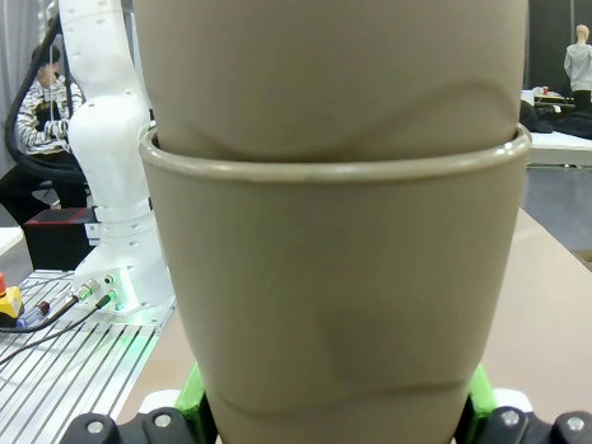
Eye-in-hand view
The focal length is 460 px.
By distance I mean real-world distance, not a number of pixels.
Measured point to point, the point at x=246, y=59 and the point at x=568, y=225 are 3.890 m apart.
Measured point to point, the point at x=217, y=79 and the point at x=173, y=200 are 0.022 m apart.
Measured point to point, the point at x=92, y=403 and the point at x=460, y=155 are 0.676 m apart.
